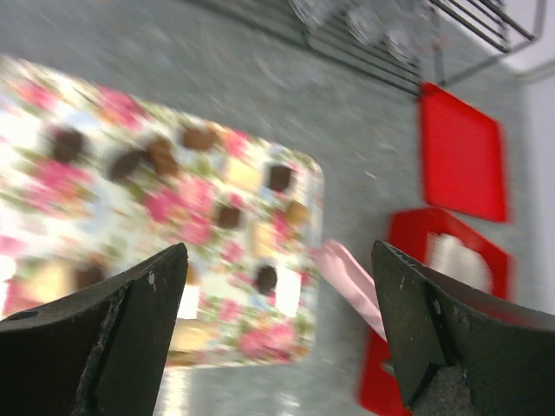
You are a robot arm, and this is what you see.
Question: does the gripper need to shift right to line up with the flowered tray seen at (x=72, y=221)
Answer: No

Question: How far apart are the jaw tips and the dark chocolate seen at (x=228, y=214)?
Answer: About 176 mm

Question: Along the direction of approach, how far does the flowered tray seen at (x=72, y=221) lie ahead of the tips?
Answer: About 75 mm

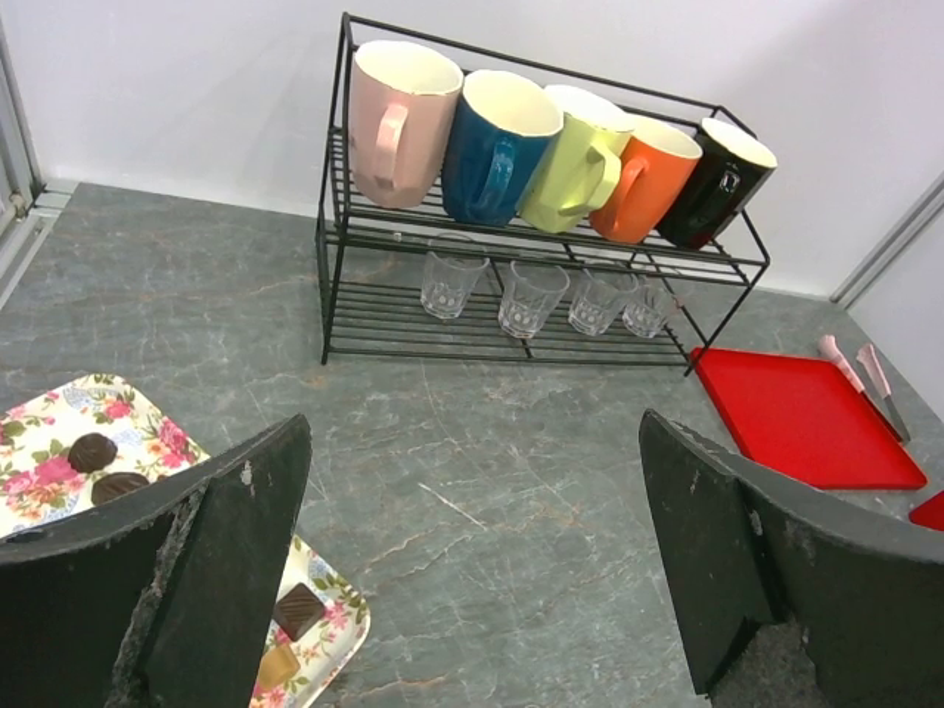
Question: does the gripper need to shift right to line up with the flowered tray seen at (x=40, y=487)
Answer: No

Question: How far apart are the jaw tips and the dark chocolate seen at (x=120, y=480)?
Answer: About 370 mm

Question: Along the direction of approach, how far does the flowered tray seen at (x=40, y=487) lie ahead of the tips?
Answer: About 99 mm

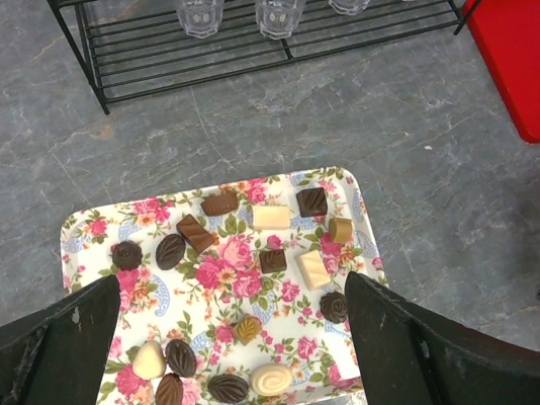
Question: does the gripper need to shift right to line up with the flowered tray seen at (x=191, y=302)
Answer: No

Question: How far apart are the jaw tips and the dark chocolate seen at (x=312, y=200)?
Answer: About 260 mm

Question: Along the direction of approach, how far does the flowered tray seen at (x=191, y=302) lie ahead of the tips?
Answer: About 109 mm

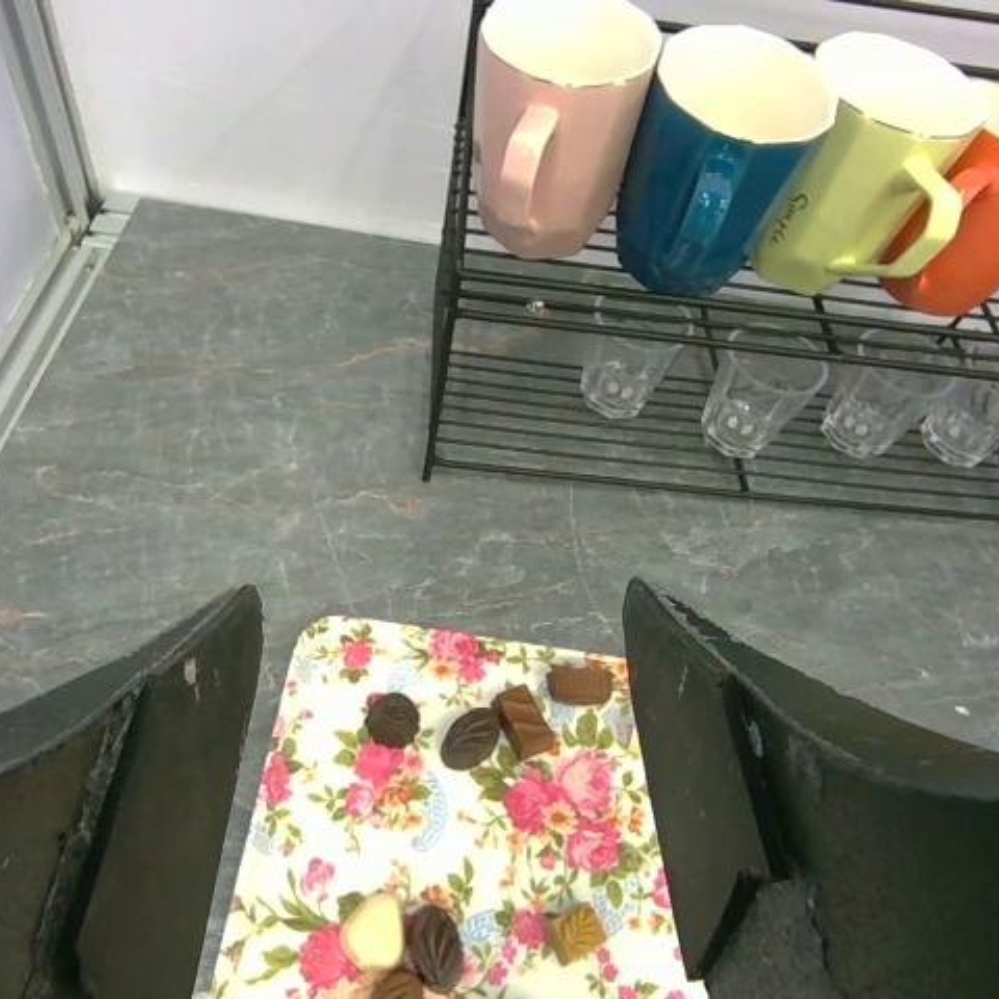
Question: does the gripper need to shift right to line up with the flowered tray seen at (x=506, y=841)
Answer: Yes

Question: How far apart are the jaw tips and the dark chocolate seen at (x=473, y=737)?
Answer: About 291 mm

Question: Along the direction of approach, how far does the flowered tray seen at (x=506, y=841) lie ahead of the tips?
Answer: About 46 mm

